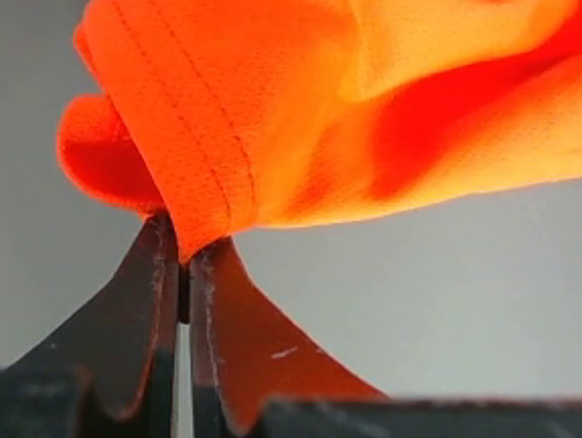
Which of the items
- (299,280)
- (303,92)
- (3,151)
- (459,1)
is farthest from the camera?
(299,280)

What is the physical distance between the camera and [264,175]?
0.14m

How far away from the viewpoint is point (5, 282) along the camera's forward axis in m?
0.24

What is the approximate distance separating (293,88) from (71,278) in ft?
0.41

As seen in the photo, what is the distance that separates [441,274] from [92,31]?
6.17 inches

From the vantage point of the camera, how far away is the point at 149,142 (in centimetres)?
13.4

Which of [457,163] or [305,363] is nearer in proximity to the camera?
[305,363]

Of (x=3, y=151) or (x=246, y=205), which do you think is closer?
(x=246, y=205)

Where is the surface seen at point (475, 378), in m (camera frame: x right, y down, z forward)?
(0.063, 0.055, 0.294)

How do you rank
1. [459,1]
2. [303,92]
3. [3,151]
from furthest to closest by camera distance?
[3,151] > [459,1] > [303,92]

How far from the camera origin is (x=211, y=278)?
0.362 ft

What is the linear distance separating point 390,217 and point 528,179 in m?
0.06

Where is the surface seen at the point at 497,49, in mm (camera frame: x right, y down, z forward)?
(48, -40, 189)

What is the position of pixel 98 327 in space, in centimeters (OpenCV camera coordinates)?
(-2.3, 1.3, 9.2)

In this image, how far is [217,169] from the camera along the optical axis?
0.445 ft

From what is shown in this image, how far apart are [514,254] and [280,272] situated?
0.07 meters

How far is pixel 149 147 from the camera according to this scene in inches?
5.27

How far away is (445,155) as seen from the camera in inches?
7.32

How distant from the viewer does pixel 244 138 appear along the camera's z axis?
13.9cm

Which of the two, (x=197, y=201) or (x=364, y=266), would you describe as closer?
(x=197, y=201)

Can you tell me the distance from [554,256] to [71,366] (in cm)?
21.6

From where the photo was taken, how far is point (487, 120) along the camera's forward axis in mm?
186

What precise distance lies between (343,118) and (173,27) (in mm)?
52
